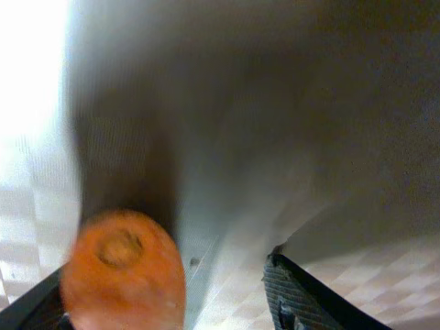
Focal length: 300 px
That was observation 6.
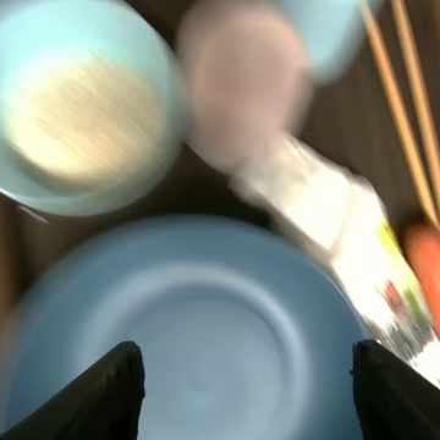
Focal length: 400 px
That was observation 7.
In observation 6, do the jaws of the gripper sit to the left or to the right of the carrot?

Right

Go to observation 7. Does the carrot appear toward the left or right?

Right

